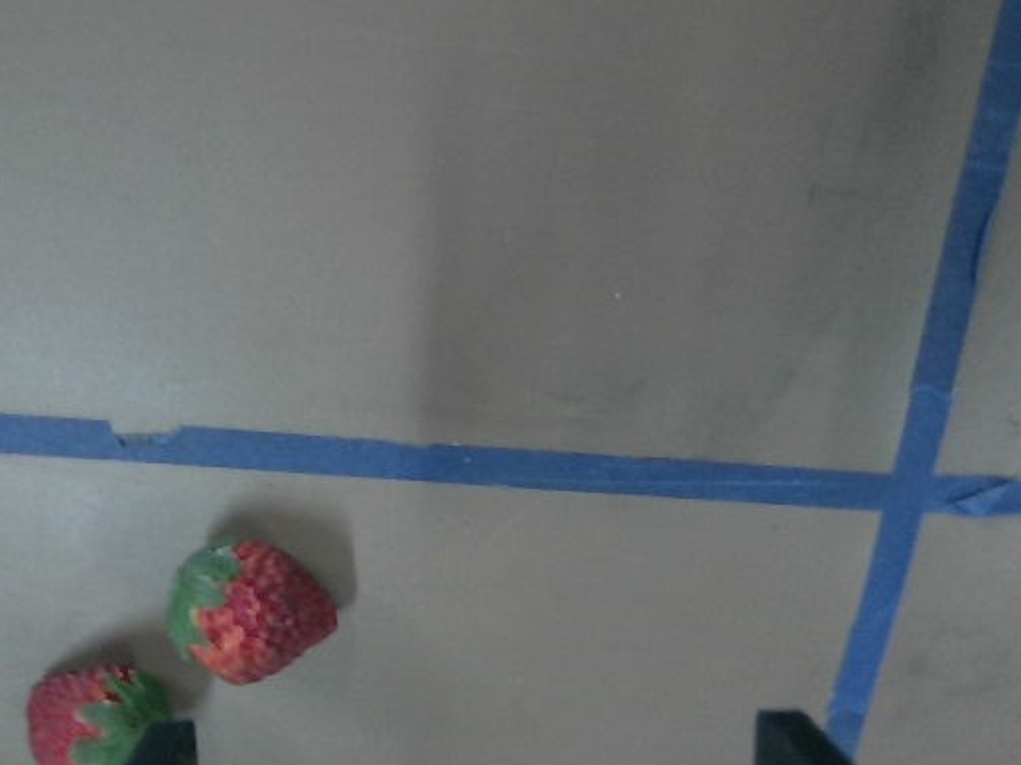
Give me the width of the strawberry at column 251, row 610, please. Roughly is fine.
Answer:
3 cm
